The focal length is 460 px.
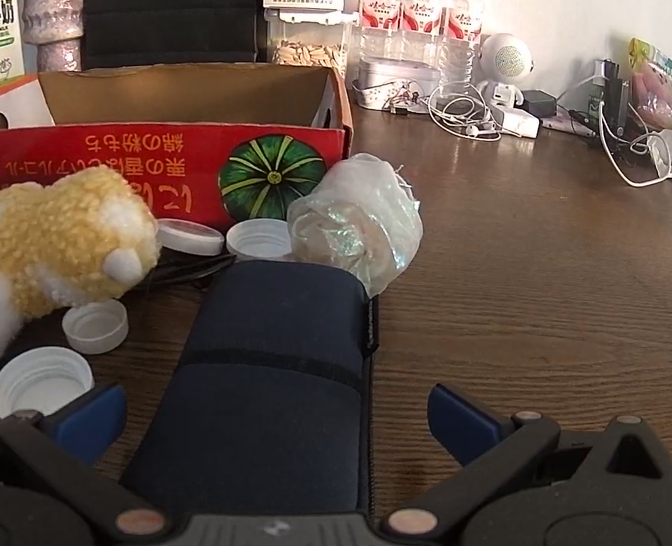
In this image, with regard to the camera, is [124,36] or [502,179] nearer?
[502,179]

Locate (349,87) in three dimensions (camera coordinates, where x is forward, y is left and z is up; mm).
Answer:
(605, -23, 255)

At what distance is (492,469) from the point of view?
0.235 feet

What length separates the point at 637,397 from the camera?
0.192 m

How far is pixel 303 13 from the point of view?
0.512 meters

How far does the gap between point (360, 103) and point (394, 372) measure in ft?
1.545

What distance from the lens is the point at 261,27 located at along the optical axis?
55.6 cm

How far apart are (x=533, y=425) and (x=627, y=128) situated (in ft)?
2.515

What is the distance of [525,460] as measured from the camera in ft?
0.242

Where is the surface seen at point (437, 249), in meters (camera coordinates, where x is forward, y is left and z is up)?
(0.287, -0.064, 0.015)

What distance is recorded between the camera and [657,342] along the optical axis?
23.0cm

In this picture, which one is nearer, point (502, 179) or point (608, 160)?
point (502, 179)

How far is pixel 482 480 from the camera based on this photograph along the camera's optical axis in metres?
0.068

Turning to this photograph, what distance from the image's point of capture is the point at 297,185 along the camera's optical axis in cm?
24.9

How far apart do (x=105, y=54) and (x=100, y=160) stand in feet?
1.477

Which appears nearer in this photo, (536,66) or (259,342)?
(259,342)

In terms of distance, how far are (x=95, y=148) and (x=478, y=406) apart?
0.232 m

